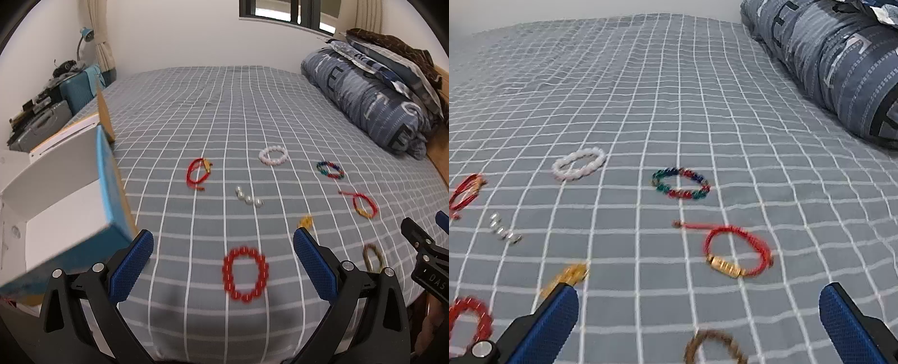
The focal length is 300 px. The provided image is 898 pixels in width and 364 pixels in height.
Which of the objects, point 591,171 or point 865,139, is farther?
point 865,139

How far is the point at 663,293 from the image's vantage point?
0.26 meters

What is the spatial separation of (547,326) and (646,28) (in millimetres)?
1089

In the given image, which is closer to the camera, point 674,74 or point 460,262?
point 460,262

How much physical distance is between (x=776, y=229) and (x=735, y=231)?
0.05m

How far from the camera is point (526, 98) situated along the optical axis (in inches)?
24.00

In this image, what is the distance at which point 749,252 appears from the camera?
29.6 centimetres

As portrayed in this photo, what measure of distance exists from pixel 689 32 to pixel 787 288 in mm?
962

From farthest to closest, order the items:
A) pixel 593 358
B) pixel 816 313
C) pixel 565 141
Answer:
pixel 565 141
pixel 816 313
pixel 593 358

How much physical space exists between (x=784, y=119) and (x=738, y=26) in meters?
0.72

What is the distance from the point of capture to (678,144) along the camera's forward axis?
455 mm

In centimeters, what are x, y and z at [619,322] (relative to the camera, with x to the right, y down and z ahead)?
(-4.9, 11.9, 23.2)

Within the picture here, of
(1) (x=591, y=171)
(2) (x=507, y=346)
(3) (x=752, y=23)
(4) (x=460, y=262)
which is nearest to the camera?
(2) (x=507, y=346)

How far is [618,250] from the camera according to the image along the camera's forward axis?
0.963 feet

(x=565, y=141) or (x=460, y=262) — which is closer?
(x=460, y=262)

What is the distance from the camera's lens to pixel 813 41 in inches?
23.33

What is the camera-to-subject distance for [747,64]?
848mm

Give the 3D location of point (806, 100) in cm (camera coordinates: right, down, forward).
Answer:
(33.1, -21.2, 68.2)

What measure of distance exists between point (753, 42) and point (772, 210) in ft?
2.78

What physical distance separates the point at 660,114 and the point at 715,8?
0.82m

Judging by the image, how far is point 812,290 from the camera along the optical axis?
0.26 m

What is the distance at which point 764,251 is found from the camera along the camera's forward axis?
0.29 meters

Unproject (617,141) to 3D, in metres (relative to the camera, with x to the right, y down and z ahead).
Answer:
(-0.088, -0.063, 0.457)
